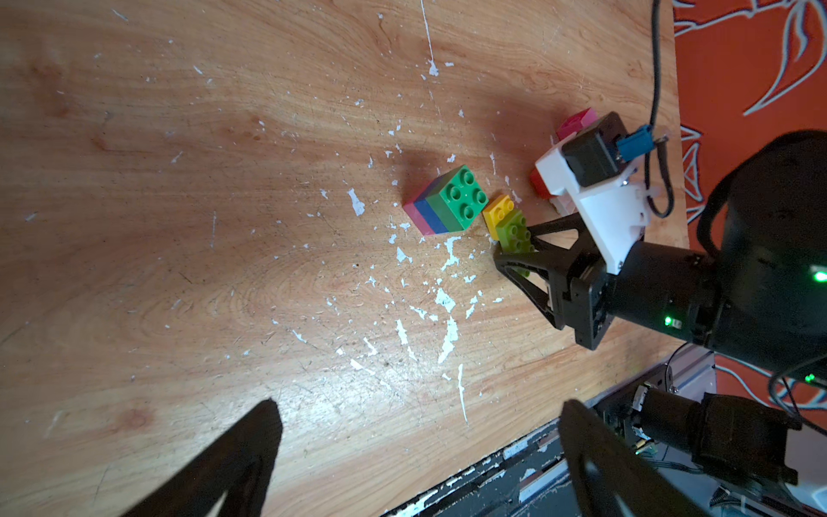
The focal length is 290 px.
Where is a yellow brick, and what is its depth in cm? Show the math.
Position in the image: (495, 212)
Edge pixels: (488, 229), (505, 194)
Apparent size = √((505 − 488)² + (229 − 194)²) = 39 px
Actual size ≈ 3.5 cm
Distance = focal length × actual size ÷ apparent size = 290 × 3.5 ÷ 39 = 26.0 cm
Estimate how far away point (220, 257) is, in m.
0.179
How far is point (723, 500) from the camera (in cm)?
52.7
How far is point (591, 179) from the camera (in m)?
0.190
